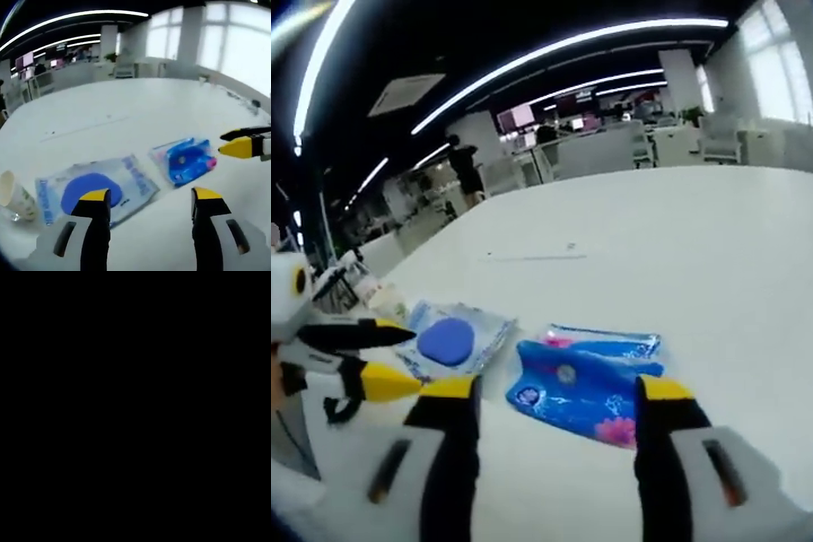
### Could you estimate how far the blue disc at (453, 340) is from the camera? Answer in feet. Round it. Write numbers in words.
One foot.

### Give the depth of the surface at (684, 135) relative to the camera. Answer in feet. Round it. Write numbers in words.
Seven feet.

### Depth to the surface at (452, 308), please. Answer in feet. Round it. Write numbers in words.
One foot.

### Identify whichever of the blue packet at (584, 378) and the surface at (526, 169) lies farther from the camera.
The surface at (526, 169).

